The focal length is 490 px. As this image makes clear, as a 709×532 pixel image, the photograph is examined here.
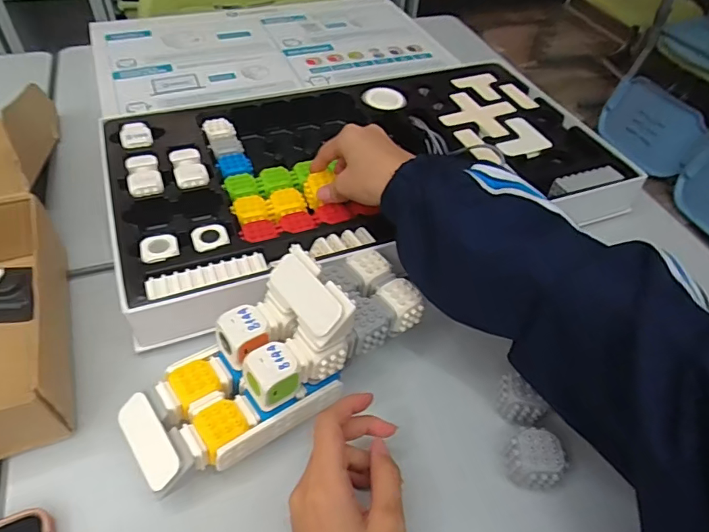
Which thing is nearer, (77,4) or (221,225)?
(221,225)

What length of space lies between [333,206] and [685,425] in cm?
34.0

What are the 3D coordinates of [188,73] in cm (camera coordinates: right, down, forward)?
(-24.3, -28.1, 71.6)

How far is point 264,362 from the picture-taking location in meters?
0.331

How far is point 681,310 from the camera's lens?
278mm

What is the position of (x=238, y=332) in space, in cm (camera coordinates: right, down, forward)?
(-8.2, 4.7, 34.5)

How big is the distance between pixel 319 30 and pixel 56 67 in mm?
415

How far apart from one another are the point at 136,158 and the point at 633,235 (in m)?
0.575

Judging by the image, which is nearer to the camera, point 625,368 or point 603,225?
point 625,368

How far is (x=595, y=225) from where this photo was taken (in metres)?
0.597

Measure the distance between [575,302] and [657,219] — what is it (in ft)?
1.206

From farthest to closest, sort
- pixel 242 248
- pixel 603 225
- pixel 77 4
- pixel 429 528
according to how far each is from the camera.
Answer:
pixel 77 4 > pixel 603 225 > pixel 242 248 > pixel 429 528

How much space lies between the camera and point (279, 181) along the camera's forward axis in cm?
51.9

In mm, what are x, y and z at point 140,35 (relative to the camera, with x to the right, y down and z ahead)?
(-348, -375, 796)

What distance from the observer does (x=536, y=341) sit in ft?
1.089

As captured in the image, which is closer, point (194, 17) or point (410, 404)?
point (410, 404)

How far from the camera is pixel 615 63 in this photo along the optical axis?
88.45 inches

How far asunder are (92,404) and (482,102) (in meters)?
0.546

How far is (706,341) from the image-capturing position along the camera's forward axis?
10.09 inches

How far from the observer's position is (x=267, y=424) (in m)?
0.349

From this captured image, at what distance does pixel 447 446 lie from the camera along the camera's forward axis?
377 mm

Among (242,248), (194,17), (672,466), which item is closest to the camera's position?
(672,466)

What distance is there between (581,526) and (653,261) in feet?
0.634
